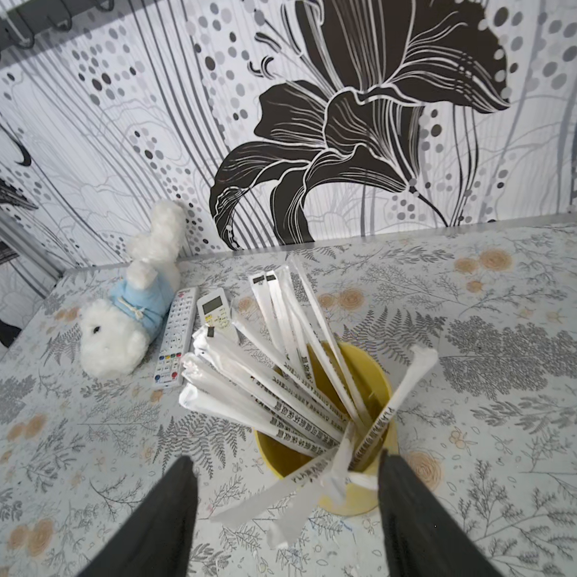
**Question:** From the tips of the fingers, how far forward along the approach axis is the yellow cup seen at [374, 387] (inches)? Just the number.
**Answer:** 6

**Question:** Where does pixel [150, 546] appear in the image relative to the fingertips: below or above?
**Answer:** below

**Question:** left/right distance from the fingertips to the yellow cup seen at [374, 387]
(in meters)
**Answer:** right by 0.08

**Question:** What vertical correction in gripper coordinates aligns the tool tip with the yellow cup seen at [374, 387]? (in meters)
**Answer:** down by 0.12

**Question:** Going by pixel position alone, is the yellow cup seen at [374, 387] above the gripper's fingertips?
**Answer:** yes

